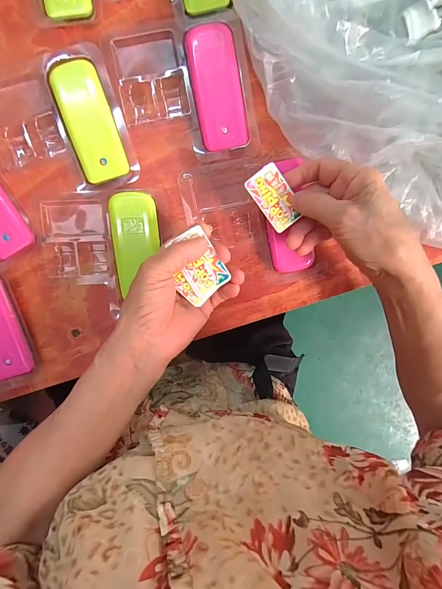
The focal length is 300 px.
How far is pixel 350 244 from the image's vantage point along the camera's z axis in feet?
0.746

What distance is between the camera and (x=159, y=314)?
22.6cm

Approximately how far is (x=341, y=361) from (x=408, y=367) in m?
0.798

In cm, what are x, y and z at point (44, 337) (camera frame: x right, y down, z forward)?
(-18.6, 4.5, 31.9)

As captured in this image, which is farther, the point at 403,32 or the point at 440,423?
the point at 440,423

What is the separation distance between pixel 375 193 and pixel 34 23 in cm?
35.4

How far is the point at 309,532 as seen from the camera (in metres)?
0.181

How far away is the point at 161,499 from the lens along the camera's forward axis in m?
0.210

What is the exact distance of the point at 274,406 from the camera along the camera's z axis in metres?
0.363

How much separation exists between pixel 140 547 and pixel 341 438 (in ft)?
3.364

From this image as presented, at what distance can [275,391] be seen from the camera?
0.408 metres

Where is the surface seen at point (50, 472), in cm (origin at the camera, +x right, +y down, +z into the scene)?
(-12.5, 13.1, 22.2)

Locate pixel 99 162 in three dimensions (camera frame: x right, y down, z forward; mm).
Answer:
(-117, -127, 291)

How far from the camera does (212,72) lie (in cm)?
28.1

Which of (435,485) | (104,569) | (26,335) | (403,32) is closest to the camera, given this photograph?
(104,569)

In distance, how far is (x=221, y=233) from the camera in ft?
1.016

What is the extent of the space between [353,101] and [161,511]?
35.6cm

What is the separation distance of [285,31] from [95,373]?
1.024ft

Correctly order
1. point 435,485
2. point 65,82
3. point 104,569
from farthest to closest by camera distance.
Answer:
point 65,82, point 435,485, point 104,569

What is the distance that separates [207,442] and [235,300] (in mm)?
139

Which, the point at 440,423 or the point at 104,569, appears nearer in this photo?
the point at 104,569

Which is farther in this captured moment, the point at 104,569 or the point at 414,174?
the point at 414,174

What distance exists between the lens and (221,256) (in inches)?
9.92
